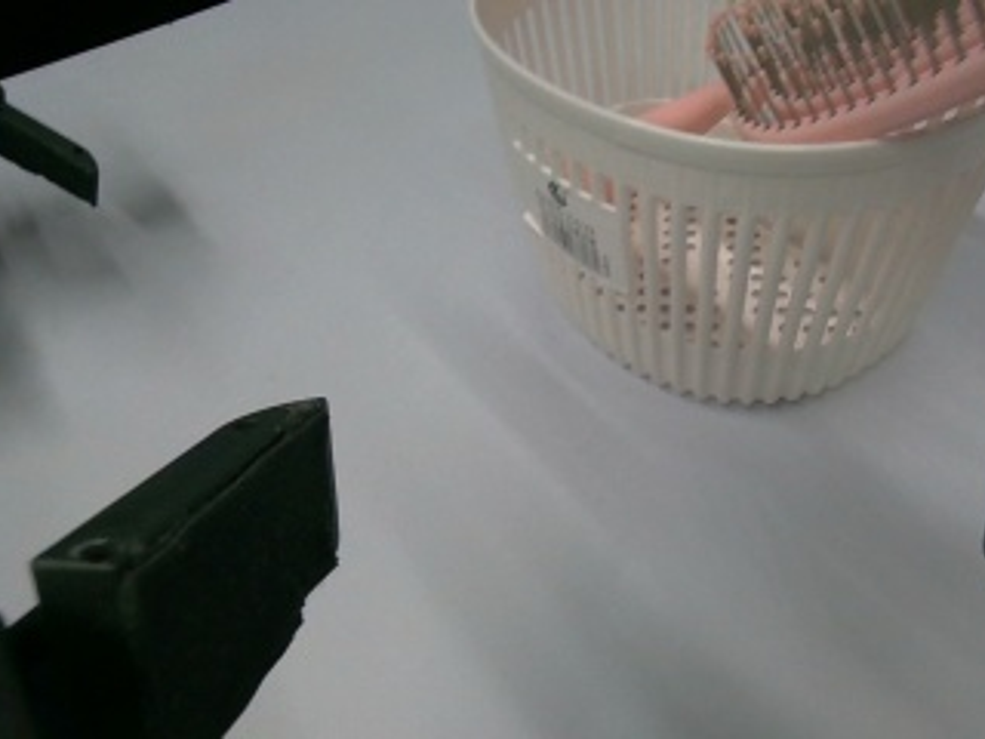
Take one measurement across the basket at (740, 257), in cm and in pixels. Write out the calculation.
Physical size ≈ 12.8 cm
Edge pixels: (506, 143), (943, 263)
Size in pixels = √((943 − 506)² + (263 − 143)²) = 453 px
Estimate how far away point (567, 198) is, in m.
0.182
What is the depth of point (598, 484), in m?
0.206
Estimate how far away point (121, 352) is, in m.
0.262
